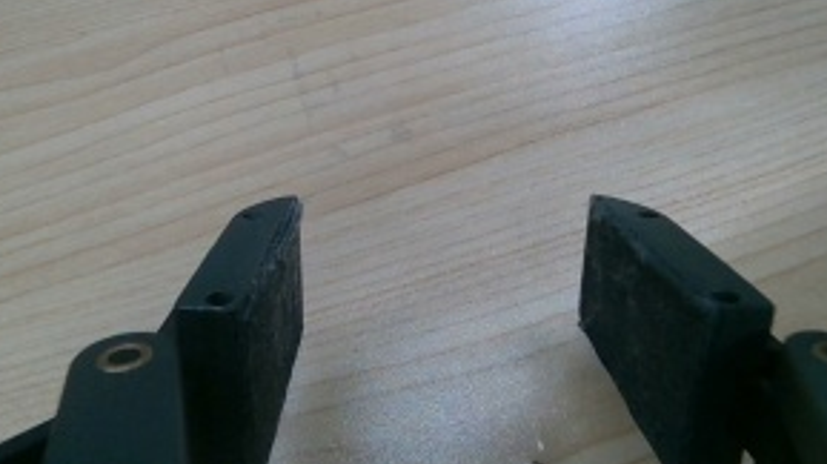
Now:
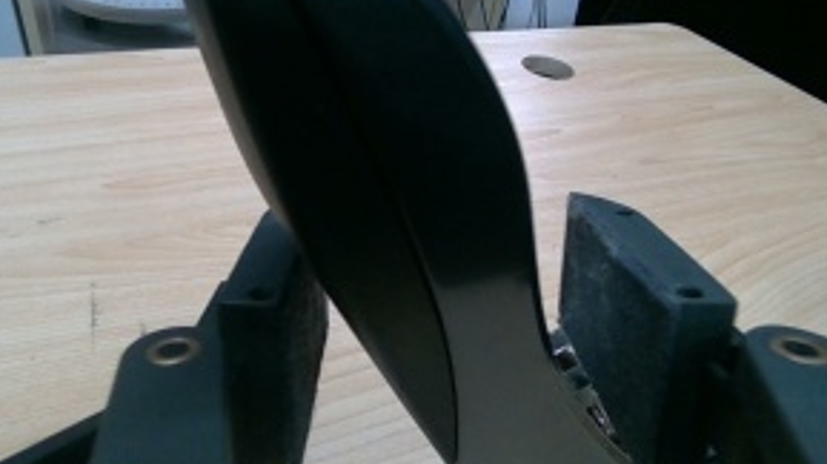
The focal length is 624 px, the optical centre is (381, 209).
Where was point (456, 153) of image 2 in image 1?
moved
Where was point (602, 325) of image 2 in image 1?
on the gripper
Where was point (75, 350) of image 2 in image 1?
out of view
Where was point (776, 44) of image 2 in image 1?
out of view
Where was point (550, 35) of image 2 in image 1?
out of view
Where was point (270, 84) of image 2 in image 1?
moved
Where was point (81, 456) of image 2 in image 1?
on the gripper
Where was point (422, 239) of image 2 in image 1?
moved
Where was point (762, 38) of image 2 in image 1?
out of view
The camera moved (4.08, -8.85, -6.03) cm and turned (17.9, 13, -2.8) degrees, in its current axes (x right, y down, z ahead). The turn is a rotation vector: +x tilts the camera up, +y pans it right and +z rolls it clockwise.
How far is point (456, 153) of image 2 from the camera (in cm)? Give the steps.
Match in image 1: it moved, so can't triangulate
Depth by eye ≈ 6.3 cm
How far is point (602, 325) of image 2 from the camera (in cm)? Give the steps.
Match in image 1: it moves with the camera, so can't triangulate
Depth by eye ≈ 9.1 cm
